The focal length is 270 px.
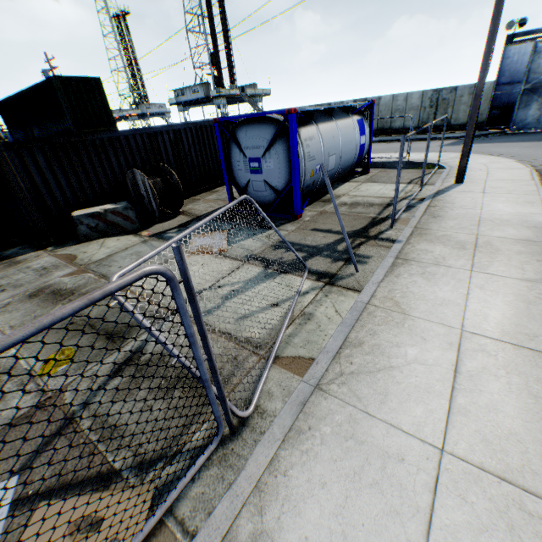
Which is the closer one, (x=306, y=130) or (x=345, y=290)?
(x=345, y=290)

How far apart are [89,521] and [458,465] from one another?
3.32 meters

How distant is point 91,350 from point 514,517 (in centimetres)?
526

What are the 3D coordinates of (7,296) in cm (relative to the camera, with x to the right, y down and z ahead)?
(-593, 58, 609)

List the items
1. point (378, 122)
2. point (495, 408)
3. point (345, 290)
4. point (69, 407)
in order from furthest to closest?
point (378, 122) > point (345, 290) > point (69, 407) > point (495, 408)

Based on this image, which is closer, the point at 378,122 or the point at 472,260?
the point at 472,260

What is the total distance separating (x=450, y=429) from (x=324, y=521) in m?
1.52

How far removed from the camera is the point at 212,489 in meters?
2.48

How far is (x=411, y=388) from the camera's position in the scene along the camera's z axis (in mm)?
3150

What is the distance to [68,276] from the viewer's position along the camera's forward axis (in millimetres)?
6676

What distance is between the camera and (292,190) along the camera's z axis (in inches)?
331

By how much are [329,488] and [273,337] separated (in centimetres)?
199

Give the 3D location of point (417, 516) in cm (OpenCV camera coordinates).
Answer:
(117, 197, 218)

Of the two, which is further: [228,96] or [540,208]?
[228,96]

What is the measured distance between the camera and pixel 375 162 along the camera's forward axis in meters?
15.6

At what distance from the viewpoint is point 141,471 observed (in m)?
2.68

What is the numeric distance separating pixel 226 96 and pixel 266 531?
49.5m

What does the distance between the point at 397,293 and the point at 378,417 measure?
2.42 metres

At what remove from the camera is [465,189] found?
370 inches

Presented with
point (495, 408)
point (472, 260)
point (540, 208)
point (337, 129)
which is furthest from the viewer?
point (337, 129)

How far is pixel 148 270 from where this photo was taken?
5.47 ft

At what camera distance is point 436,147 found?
738 inches

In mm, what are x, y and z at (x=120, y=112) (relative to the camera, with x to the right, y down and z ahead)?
(-36297, -38342, 65438)
